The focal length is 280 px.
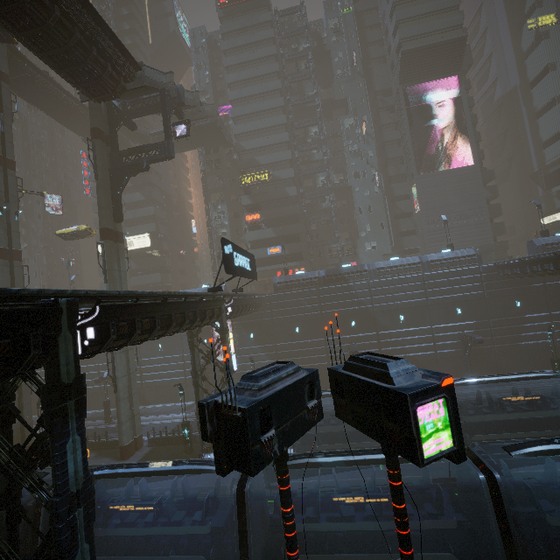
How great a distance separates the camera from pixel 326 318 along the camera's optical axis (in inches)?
1310

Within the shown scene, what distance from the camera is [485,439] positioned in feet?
48.6

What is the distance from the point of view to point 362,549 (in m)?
10.7

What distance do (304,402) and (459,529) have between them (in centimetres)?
1040

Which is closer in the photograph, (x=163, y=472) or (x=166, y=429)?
(x=163, y=472)

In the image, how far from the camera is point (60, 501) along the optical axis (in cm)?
746

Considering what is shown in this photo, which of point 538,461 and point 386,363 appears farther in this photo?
point 538,461

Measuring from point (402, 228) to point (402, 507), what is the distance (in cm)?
4583

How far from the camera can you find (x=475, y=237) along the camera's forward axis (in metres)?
41.6

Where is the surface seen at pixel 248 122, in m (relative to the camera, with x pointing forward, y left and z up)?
(46.41, 5.15, 26.18)

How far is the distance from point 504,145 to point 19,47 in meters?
108

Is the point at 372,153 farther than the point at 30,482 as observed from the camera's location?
Yes

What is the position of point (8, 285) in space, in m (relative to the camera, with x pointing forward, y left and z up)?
(25.56, 24.80, -0.52)

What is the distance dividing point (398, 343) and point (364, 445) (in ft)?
61.1

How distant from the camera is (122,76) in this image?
20.8 metres

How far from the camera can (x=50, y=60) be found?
57.8 feet

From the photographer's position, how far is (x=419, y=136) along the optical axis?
62375 mm

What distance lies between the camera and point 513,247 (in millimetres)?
64625

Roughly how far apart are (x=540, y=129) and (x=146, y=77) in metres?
68.0

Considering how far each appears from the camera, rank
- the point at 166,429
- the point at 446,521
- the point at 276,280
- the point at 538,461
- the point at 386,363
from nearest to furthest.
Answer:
the point at 386,363 → the point at 446,521 → the point at 538,461 → the point at 166,429 → the point at 276,280

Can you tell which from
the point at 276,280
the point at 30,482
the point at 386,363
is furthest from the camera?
the point at 276,280

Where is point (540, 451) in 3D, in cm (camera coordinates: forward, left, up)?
(935, -869, -571)

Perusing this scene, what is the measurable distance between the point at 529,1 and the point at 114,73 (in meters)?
74.6
